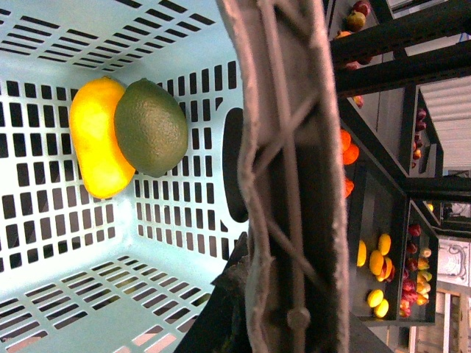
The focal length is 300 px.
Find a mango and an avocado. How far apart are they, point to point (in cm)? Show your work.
Mango: at (99, 140), depth ≈ 25.4 cm
Avocado: at (151, 126), depth ≈ 24.8 cm
Gap in the image plane ≈ 4.9 cm
Depth gap = 25.4 − 24.8 = 0.6 cm
Total distance = √(gap in the image plane² + depth gap²) = √(4.9² + 0.6²) = 4.9 cm
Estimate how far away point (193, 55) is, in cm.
25.1
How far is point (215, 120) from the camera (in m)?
0.257
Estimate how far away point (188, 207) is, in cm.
29.6
